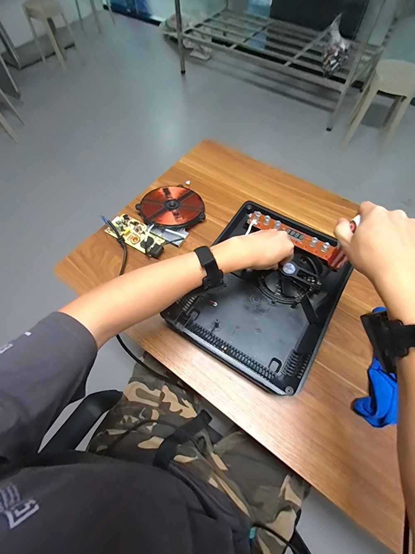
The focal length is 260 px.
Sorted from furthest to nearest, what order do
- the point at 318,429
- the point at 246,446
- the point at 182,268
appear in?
the point at 246,446 → the point at 318,429 → the point at 182,268

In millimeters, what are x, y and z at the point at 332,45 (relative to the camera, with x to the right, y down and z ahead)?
(870, -1610, 1785)

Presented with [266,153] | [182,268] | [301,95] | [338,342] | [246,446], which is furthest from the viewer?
[266,153]

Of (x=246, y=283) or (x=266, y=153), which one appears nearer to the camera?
(x=246, y=283)

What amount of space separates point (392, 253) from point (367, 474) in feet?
1.18

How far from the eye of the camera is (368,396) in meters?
0.45

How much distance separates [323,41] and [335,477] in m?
2.52

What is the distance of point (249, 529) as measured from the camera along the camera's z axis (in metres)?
0.47

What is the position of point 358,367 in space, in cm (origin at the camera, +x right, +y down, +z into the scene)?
(28.2, 16.9, 47.9)

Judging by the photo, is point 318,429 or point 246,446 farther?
point 246,446

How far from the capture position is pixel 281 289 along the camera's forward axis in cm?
53.0

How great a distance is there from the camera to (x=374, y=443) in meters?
0.42

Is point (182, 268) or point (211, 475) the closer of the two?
point (182, 268)

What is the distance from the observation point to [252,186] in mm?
707

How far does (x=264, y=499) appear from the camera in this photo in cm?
51.7

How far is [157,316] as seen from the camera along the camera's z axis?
0.53 m

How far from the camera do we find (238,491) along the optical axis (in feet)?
1.70

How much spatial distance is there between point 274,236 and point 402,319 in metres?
0.23

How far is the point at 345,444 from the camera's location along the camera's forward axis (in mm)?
424

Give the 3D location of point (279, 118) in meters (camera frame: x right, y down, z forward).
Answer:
(0.624, -1.376, 2.220)

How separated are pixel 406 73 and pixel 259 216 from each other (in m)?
1.79

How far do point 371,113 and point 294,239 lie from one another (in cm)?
195.6

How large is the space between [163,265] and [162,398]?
0.40m
